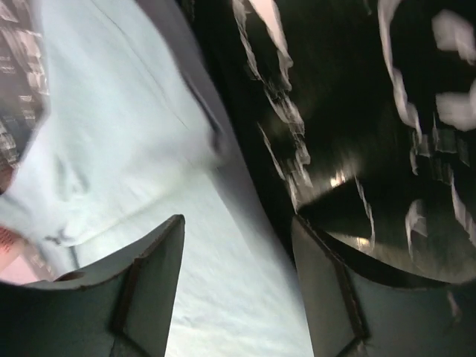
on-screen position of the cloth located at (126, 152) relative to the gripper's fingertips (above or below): above
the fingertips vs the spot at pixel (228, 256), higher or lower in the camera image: higher
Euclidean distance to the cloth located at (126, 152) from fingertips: 102 mm
